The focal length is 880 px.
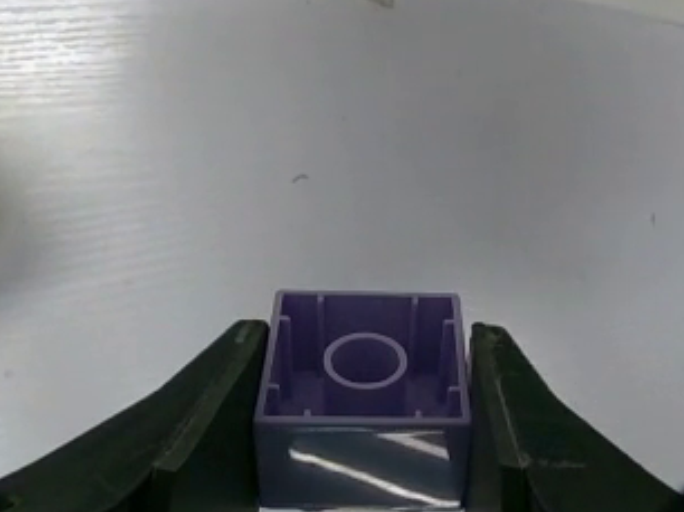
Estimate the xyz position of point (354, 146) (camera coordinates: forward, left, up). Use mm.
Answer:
(309, -5, 38)

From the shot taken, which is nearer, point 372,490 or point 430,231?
point 372,490

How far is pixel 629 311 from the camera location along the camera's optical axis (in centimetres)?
34.7

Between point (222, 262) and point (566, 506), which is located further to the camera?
point (222, 262)

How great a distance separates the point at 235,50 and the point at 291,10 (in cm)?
2.3

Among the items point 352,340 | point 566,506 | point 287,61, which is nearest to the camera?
point 566,506

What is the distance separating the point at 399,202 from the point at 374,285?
0.032 meters

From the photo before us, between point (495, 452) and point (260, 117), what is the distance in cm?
22.5

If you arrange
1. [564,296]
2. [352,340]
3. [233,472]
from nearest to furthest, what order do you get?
[233,472] → [352,340] → [564,296]

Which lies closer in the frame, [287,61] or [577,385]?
[287,61]

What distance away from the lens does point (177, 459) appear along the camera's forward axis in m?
0.091

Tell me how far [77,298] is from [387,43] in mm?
139

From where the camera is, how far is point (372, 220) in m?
0.318

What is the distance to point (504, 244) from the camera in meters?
0.329

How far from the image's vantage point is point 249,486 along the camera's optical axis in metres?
0.127

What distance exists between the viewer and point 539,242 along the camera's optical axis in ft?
1.089

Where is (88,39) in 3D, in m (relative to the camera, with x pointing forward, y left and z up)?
(0.284, 0.081, 0.069)

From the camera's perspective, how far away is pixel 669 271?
345 mm

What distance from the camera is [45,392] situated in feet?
1.037

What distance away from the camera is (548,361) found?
0.347m

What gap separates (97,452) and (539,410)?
0.161ft

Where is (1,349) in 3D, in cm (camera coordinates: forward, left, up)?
(30.8, 11.7, -3.2)

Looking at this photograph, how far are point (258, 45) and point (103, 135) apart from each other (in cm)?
5.9
